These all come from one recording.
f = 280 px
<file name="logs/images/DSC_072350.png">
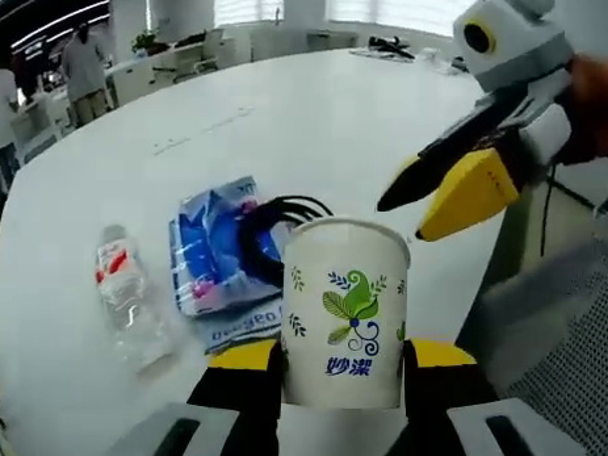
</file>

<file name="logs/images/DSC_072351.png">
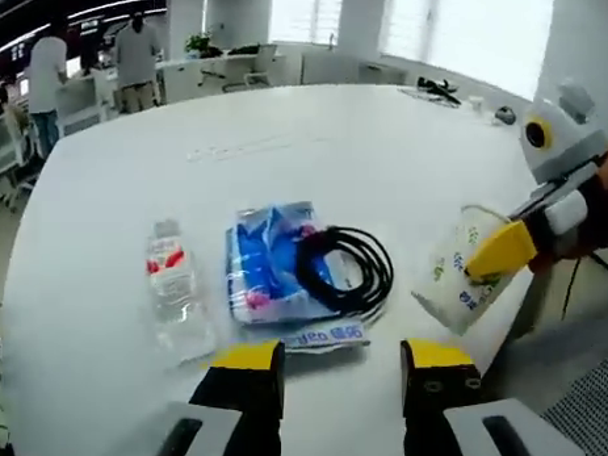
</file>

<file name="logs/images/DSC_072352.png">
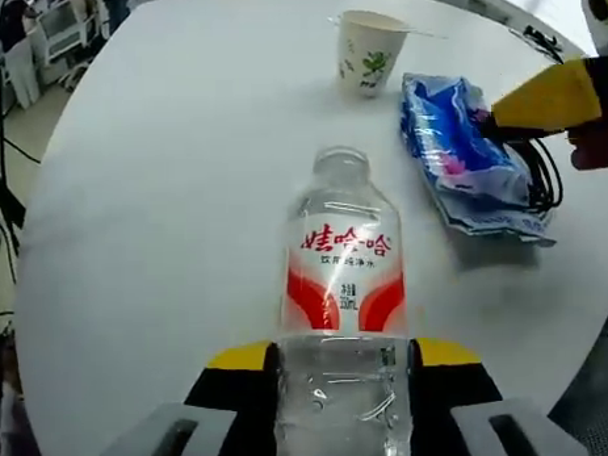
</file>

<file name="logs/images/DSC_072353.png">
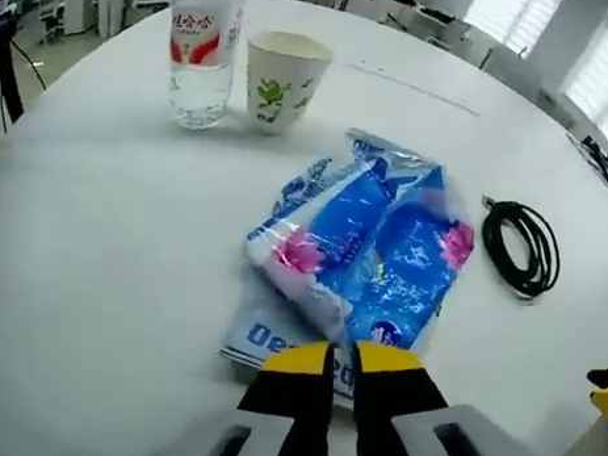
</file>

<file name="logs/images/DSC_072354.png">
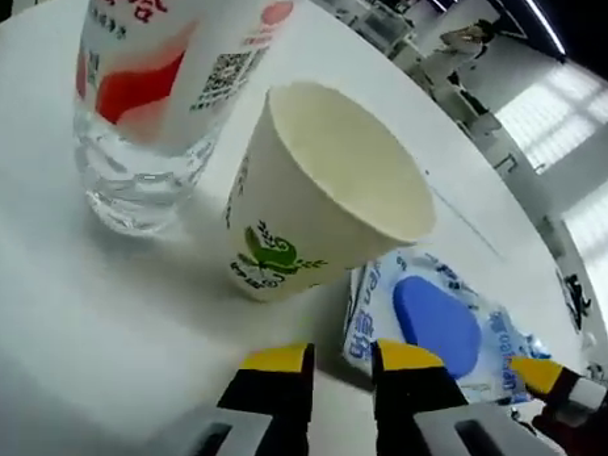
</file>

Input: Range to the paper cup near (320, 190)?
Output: 67 millimeters
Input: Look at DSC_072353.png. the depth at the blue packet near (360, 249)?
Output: 161 millimeters
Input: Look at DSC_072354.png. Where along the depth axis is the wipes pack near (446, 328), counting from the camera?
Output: 182 millimeters
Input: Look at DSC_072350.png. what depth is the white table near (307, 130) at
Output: 521 millimeters
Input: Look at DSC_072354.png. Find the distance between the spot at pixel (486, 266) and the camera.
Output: 324 millimeters
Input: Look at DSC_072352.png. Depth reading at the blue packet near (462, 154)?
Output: 189 millimeters
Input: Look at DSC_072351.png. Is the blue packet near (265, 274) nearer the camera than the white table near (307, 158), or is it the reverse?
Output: the blue packet
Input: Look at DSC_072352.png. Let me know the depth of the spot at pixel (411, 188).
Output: 200 millimeters
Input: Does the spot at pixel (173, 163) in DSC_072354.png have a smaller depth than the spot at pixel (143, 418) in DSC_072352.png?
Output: yes
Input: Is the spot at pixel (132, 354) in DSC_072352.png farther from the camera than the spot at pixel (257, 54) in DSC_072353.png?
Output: no
